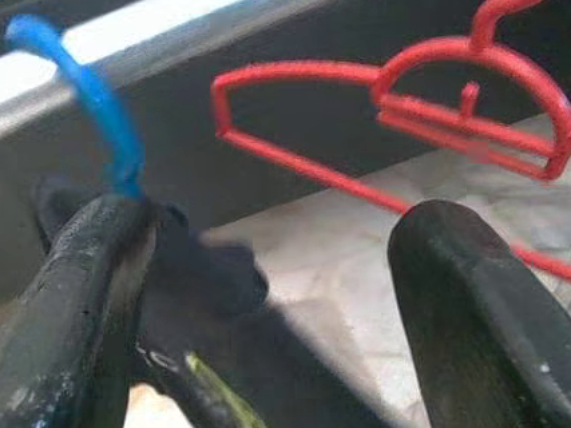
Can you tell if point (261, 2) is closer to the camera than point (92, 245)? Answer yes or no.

No

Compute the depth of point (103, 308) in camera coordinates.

6.6 centimeters

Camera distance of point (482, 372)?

7.1 centimeters

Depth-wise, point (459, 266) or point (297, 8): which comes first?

Point (459, 266)

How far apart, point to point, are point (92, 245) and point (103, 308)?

1.4 centimeters

